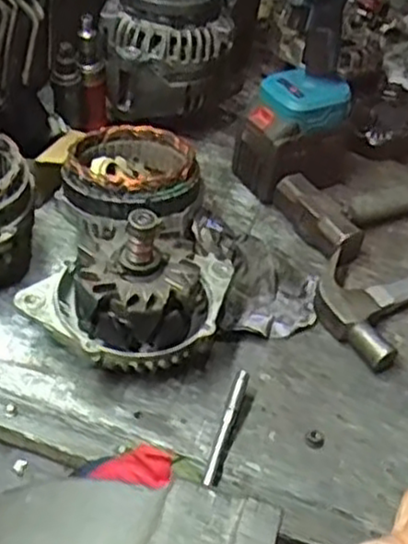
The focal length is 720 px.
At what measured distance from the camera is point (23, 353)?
643 millimetres

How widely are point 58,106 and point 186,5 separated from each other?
18.4 centimetres

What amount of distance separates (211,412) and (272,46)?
27.14 inches

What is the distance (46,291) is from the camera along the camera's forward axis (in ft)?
2.04

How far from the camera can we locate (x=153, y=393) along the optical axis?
63.2 centimetres

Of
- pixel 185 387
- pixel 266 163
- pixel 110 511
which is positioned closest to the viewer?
pixel 110 511

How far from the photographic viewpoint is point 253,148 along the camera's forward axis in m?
0.82

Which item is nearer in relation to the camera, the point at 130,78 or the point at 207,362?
the point at 207,362

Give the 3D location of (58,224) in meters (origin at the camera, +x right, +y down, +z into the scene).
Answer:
(-0.158, -0.052, 0.775)

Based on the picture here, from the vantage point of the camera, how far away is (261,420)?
0.62 meters

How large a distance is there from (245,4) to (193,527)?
3.103ft

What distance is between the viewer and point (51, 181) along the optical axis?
0.77 meters

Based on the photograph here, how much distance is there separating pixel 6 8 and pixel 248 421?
42.0cm

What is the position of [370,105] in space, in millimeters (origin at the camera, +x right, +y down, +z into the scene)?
(223, -224, 993)

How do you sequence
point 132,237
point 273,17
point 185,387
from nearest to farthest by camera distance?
1. point 132,237
2. point 185,387
3. point 273,17

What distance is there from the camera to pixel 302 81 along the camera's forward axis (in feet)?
2.64

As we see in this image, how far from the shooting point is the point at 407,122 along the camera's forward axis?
0.96 meters

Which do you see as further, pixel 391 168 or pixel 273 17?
pixel 273 17

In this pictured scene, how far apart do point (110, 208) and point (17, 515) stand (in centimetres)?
39.3

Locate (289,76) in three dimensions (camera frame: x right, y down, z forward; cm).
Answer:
(9.5, -21.9, 82.1)

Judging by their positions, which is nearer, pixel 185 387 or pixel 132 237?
pixel 132 237

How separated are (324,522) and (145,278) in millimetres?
235

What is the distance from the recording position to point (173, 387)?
64.2 centimetres
